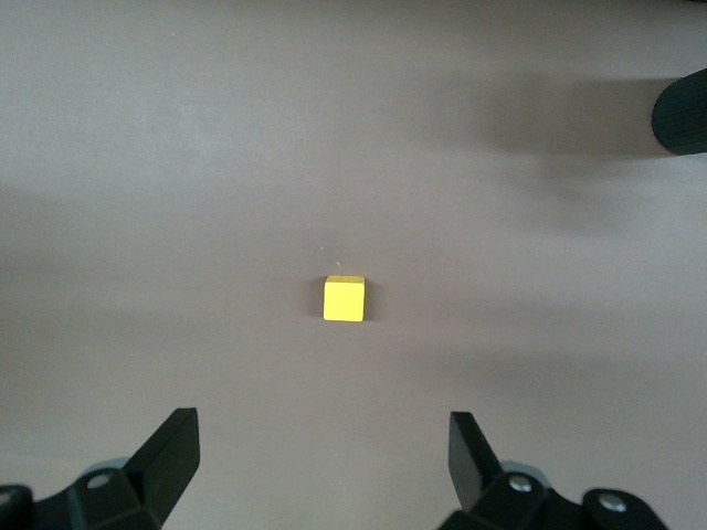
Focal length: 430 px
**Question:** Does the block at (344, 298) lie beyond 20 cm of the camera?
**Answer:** Yes

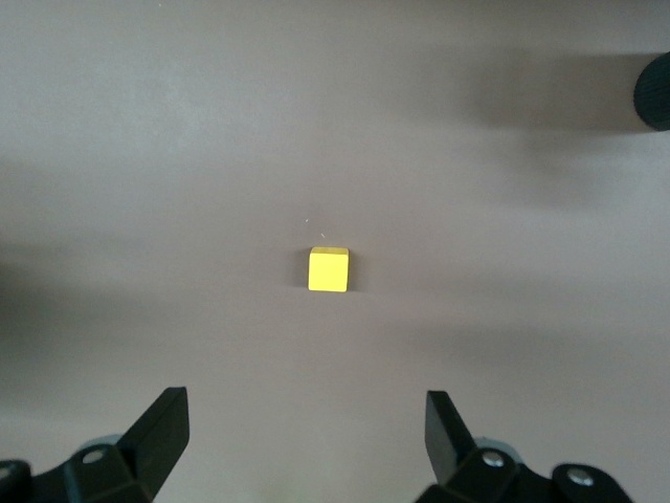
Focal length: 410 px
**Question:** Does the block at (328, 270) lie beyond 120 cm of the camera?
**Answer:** No

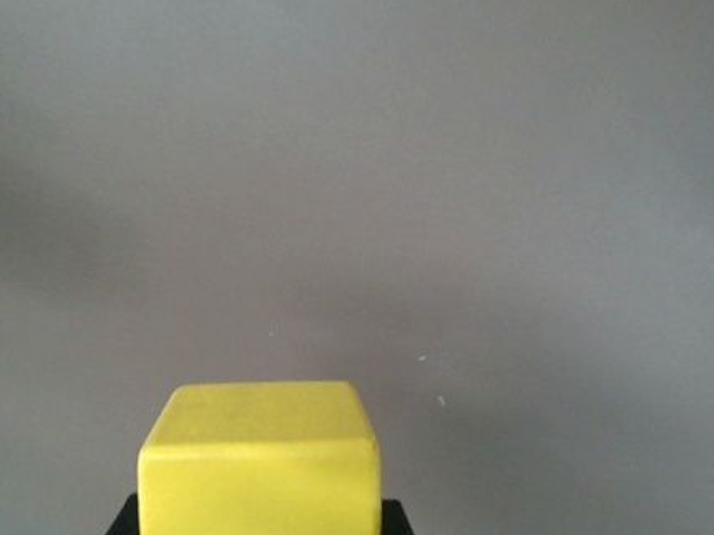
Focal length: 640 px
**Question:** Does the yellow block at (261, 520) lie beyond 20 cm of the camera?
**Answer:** No

